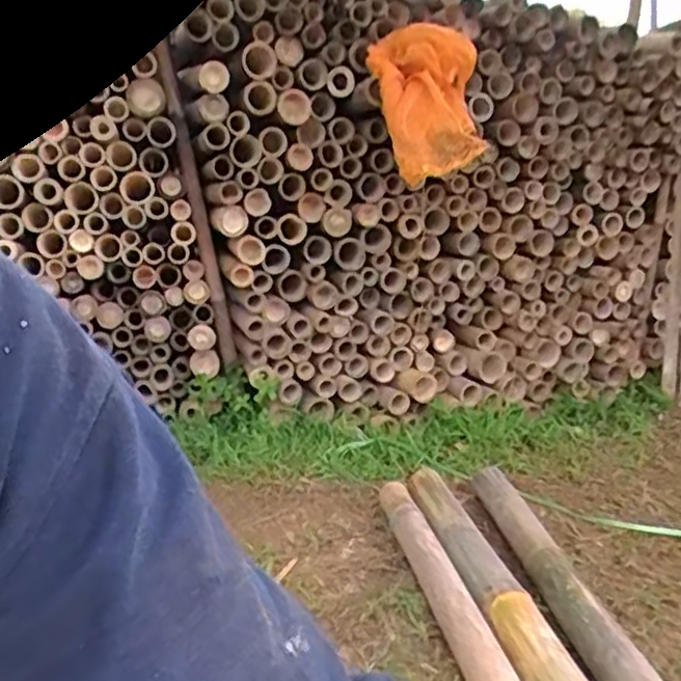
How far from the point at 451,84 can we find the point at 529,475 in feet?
3.16

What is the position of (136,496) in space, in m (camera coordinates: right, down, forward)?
(-0.069, 0.053, 0.236)

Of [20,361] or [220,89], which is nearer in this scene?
[20,361]

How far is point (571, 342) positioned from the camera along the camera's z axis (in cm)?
220.3

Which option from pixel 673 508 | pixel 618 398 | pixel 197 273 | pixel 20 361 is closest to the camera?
pixel 20 361

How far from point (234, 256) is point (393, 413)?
64.0cm

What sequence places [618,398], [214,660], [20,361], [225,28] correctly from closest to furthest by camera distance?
1. [20,361]
2. [214,660]
3. [225,28]
4. [618,398]

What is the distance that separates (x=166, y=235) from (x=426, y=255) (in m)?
0.73

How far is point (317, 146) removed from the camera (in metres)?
1.85

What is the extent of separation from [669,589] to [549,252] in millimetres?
1236

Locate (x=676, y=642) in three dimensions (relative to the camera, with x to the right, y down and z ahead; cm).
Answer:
(51.0, 45.8, 106.1)

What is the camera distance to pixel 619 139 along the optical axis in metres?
2.15

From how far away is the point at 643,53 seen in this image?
2107 millimetres

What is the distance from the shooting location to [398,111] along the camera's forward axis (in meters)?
1.73

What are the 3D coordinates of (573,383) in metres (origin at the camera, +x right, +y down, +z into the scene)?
(0.724, 0.134, 2.171)

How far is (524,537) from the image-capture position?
123.0 centimetres

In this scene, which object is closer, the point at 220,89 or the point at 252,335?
the point at 220,89

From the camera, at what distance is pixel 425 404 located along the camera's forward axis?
204.1 centimetres

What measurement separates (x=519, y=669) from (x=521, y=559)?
31.4 cm

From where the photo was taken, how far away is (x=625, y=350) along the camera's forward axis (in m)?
2.23

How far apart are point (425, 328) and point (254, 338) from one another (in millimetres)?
520

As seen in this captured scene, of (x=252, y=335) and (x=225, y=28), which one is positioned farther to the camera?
(x=252, y=335)

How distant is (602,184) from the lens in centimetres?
218.7
